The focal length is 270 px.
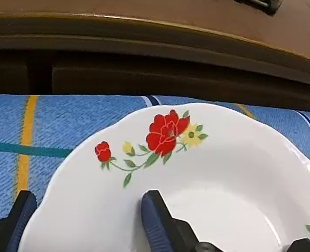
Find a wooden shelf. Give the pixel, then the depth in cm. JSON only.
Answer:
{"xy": [84, 3], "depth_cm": 16.7}

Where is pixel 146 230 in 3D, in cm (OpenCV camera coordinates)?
(-0.2, 4.5, 11.2)

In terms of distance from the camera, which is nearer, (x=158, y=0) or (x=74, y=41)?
(x=74, y=41)

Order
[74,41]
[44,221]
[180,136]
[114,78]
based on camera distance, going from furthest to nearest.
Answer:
[114,78] → [74,41] → [180,136] → [44,221]

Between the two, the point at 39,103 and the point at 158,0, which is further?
the point at 158,0

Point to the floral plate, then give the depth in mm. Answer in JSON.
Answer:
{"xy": [206, 220], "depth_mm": 136}

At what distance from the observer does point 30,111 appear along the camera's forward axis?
14.6 centimetres

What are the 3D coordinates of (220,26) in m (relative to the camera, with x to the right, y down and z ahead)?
(0.055, -0.077, 0.196)

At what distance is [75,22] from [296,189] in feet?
0.56

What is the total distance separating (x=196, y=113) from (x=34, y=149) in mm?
90

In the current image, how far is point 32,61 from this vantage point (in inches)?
6.91

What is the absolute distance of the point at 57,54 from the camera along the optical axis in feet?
0.58

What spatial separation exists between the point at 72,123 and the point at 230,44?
0.13 m

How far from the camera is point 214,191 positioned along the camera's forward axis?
0.478ft

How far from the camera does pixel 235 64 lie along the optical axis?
8.16 inches

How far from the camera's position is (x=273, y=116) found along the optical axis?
21.4 centimetres

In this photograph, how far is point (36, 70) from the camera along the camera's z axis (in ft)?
0.59

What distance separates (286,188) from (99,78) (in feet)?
0.49

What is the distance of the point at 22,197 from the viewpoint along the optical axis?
3.94 inches
